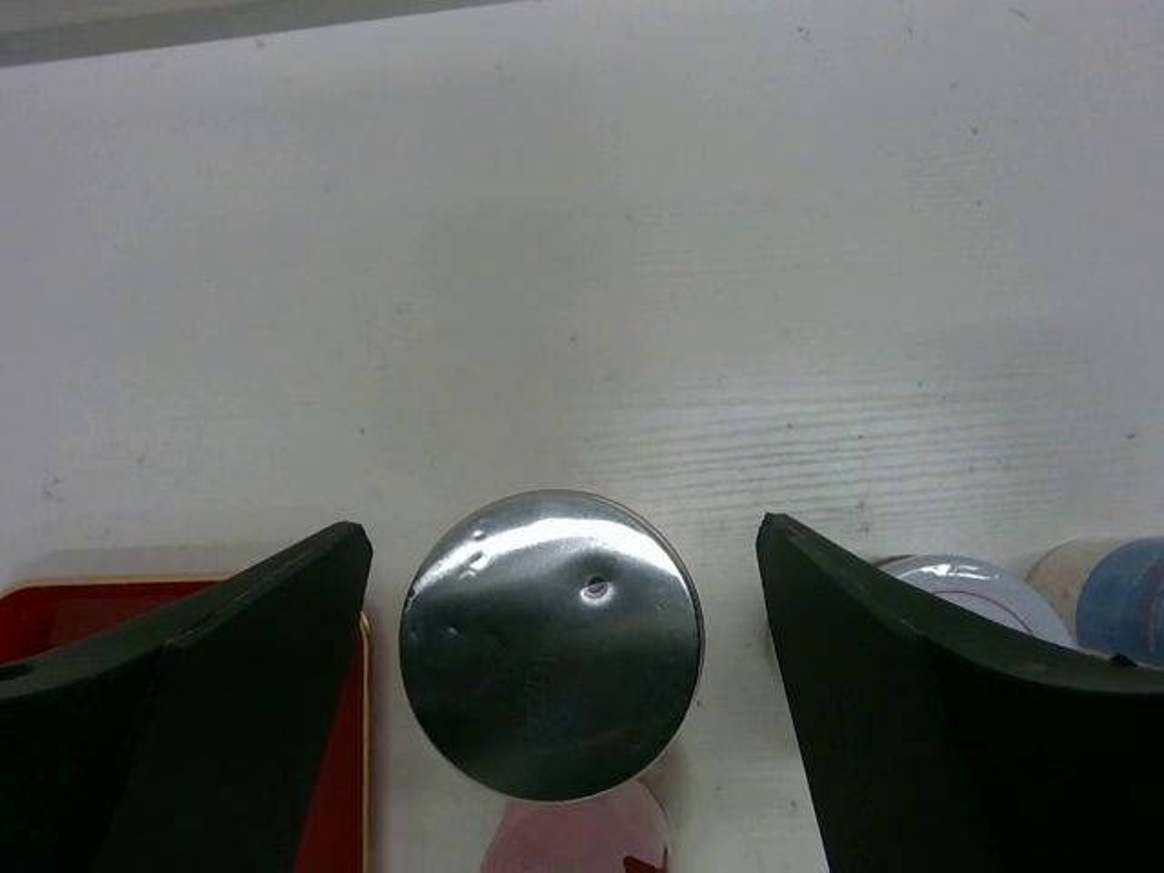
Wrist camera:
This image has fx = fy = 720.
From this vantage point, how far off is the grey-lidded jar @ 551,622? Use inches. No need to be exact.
5 in
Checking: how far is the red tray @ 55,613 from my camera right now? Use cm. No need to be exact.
29 cm
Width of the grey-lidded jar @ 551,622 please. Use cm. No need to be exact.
6 cm
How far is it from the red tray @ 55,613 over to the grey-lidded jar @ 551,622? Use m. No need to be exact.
0.26 m
